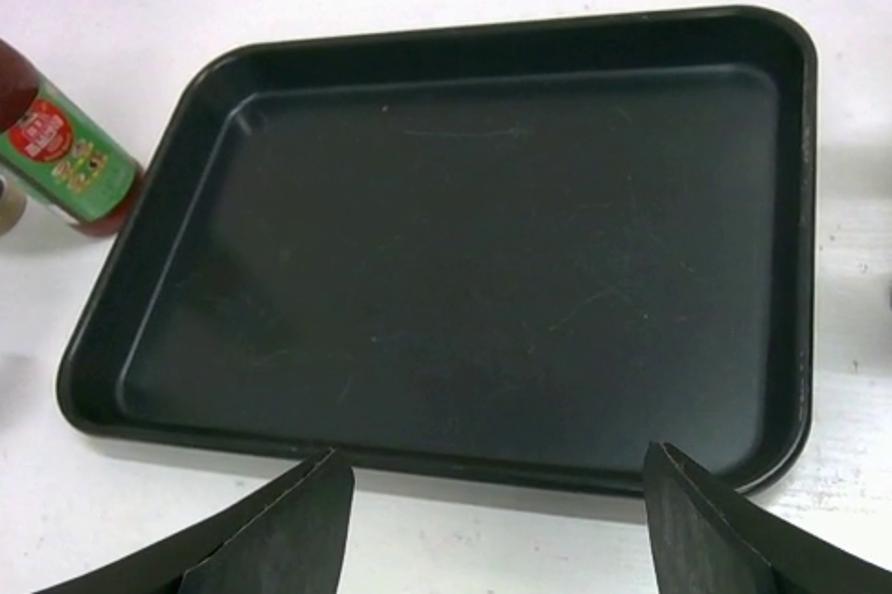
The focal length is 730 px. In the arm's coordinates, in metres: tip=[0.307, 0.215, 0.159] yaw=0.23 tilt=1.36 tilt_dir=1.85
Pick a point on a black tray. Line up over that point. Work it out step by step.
Black tray: pixel (506, 252)
Spot straight below the gripper: (604, 591)
Error right in the picture: about -0.034 m
Error up in the picture: about 0.156 m
Picture right, in the arm's axes = (cos(yaw), sin(yaw)) = (cos(0.23), sin(0.23)) = (0.974, 0.228)
Picture up, in the arm's axes = (-sin(yaw), cos(yaw)) = (-0.228, 0.974)
Move = error right * picture right + error up * picture up = -0.034 * (0.974, 0.228) + 0.156 * (-0.228, 0.974) = (-0.069, 0.144) m
Target = tip + move = (0.307, 0.215) + (-0.069, 0.144) = (0.238, 0.359) m
Length of the move = sqrt((-0.069)^2 + 0.144^2) = 0.160 m
Lined up to begin with (within 0.02 m)? 0.160 >= 0.02, so no
